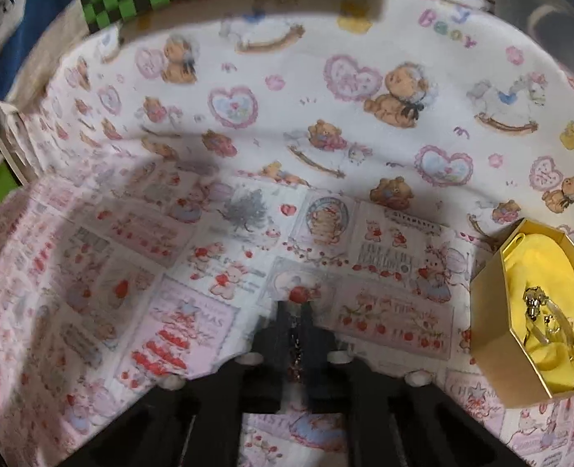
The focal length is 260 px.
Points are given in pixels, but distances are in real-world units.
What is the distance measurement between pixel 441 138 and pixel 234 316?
14.7 centimetres

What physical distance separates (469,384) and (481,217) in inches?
4.28

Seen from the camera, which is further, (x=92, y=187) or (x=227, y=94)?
(x=92, y=187)

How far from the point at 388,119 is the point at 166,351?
17.2 centimetres

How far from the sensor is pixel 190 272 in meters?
0.145

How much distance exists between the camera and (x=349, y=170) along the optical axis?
157 millimetres

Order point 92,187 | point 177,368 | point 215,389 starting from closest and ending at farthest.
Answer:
1. point 215,389
2. point 177,368
3. point 92,187

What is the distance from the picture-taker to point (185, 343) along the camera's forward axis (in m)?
0.120

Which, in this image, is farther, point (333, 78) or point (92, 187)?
point (92, 187)

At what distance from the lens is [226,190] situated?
18.3 cm

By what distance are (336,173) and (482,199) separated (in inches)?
3.96

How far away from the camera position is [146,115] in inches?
6.53

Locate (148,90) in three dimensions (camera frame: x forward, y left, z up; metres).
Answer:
(0.145, 0.103, 0.107)

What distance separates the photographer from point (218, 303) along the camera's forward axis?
13.4 centimetres

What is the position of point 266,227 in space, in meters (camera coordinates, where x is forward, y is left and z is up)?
(0.162, 0.013, 0.004)

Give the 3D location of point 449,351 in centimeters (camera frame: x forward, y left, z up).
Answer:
(11.0, -9.2, -6.6)

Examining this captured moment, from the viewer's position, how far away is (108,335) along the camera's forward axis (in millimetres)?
117

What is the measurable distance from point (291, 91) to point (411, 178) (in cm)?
8.7

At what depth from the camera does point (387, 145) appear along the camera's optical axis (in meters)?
0.129

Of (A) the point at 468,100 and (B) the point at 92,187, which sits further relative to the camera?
(B) the point at 92,187

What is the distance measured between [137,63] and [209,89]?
67mm

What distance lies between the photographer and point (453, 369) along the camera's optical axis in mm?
103

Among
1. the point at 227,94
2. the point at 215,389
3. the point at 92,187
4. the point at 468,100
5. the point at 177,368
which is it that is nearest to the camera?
the point at 215,389
